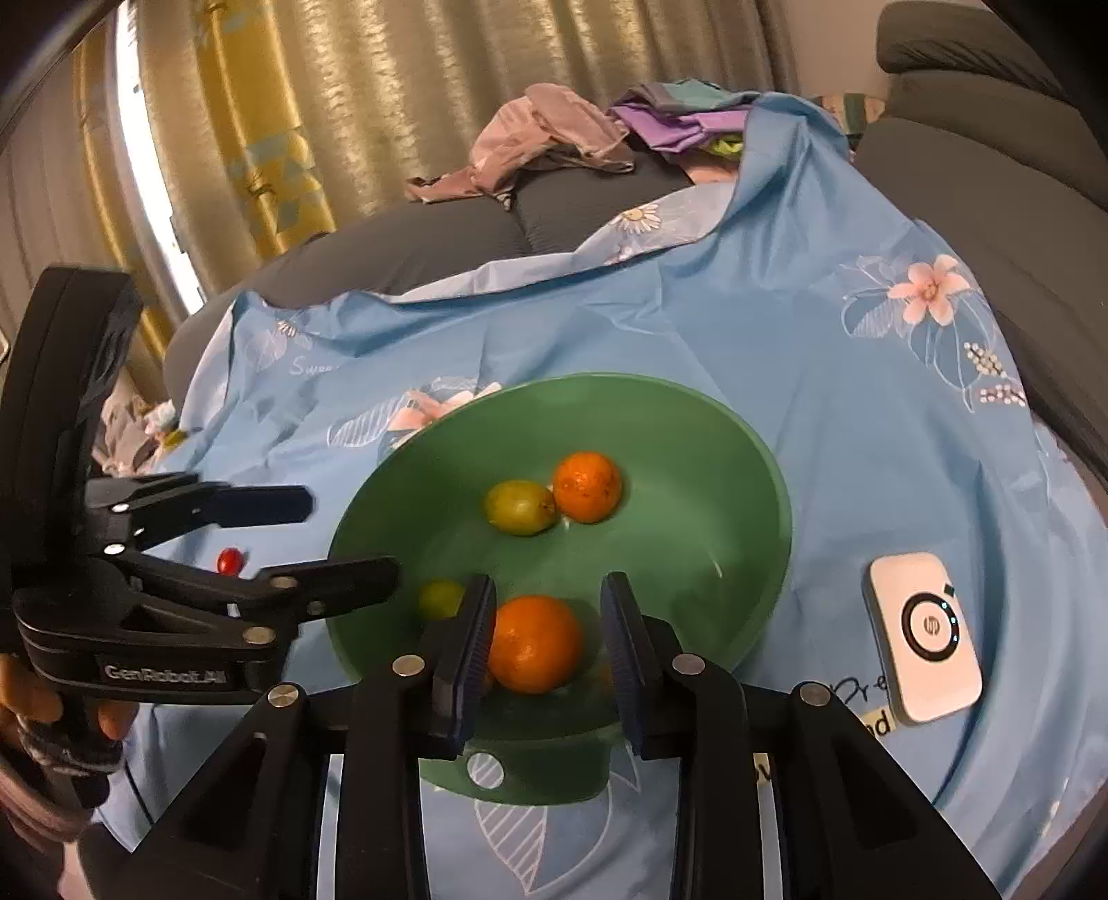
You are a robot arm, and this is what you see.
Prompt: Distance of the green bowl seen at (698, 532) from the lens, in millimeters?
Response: 222

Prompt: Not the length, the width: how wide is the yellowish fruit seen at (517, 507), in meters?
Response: 0.044

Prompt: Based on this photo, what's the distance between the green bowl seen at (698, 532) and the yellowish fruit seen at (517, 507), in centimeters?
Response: 10.3

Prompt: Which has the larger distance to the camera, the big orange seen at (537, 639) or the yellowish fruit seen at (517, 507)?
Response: yellowish fruit

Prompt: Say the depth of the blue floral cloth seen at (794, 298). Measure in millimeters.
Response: 440

